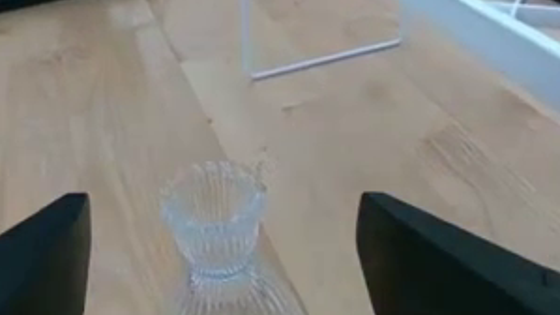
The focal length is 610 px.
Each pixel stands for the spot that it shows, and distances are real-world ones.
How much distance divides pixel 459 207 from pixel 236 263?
0.505 feet

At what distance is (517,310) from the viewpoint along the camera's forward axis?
0.236 feet

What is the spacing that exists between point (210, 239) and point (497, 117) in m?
0.251

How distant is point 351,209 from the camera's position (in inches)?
13.41

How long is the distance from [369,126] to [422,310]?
31.6cm

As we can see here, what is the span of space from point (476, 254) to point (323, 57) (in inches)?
15.88

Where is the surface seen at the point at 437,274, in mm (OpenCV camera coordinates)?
(20, 15, 86)

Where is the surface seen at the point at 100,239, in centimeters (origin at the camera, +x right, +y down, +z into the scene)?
(-10.0, 4.6, 32.8)

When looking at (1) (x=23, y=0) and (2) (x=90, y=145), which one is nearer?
(2) (x=90, y=145)

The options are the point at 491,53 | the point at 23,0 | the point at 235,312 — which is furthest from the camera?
the point at 23,0

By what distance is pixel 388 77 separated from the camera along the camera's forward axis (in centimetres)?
44.7

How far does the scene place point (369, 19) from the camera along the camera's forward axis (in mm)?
525

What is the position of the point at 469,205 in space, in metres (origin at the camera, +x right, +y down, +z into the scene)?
(0.095, 0.024, 0.341)

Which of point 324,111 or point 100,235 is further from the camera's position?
point 324,111

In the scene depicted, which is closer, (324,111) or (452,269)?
(452,269)

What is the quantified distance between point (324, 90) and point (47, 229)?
14.34 inches

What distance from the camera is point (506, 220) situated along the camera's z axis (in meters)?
0.331

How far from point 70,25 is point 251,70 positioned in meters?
0.219

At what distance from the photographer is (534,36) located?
157 mm

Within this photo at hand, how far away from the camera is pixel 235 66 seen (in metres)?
0.475

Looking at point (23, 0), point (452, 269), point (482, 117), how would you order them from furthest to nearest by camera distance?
1. point (23, 0)
2. point (482, 117)
3. point (452, 269)

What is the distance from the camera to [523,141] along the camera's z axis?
383 millimetres

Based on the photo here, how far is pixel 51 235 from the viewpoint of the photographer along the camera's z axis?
8.2 cm
